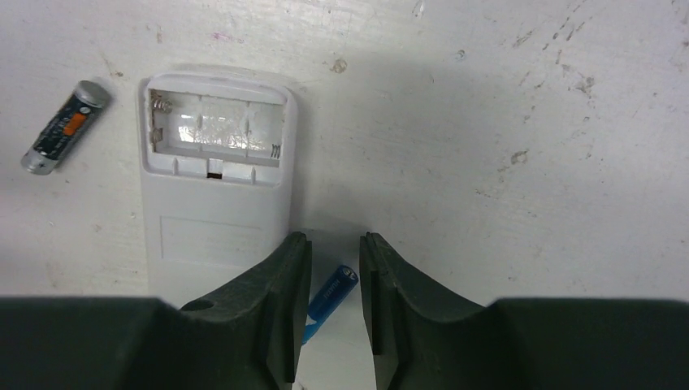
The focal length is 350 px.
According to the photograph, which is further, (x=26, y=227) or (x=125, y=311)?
(x=26, y=227)

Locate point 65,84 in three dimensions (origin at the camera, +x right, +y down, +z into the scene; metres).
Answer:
(-0.103, -0.041, 0.130)

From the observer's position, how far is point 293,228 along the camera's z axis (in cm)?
14.9

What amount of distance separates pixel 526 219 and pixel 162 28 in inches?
6.22

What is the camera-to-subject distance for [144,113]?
128mm

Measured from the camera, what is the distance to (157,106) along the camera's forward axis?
0.13 m

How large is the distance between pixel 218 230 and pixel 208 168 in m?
0.02

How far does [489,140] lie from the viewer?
13.5 centimetres

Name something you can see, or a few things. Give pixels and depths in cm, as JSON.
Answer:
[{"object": "remote control", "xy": [215, 220], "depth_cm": 13.0}, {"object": "blue battery", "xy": [331, 295], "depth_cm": 15.4}, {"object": "dark battery", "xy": [63, 127], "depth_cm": 12.9}]

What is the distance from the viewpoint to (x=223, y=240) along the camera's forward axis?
5.21 inches

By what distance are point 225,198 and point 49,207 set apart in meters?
0.08

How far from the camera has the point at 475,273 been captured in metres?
0.15

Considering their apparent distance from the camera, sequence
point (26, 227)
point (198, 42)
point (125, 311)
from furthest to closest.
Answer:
1. point (26, 227)
2. point (198, 42)
3. point (125, 311)

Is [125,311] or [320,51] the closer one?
[125,311]

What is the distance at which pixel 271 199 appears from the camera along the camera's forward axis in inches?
5.03

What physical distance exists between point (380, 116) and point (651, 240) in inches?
5.05

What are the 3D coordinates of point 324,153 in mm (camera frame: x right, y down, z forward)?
(-7, -16, 138)

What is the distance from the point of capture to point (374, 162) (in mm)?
139
